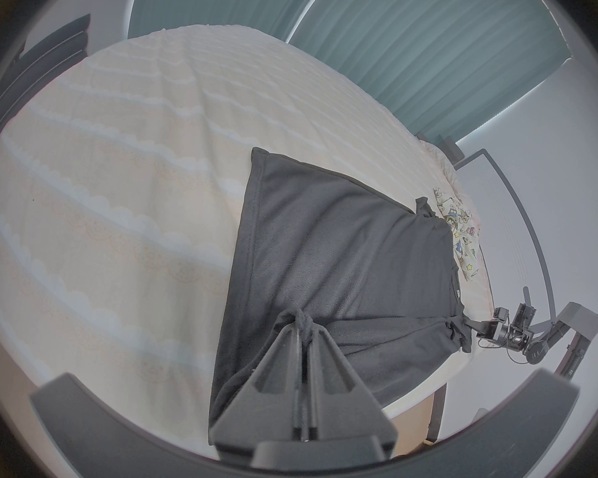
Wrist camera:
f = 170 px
Query: Checking: how far is point (x=340, y=142) from my camera right now?
[A] 60.4 cm [B] 31.5 cm
Result: B
Query: If you measured straight from point (x=225, y=204) to point (x=340, y=142) with a ruler, what would you get?
[A] 13.5 cm [B] 3.1 cm [C] 6.5 cm [D] 27.8 cm
Result: D
Query: How big is the depth gap between point (x=304, y=172) and point (x=224, y=294)?
[A] 14.6 cm [B] 25.1 cm [C] 8.5 cm
Result: C
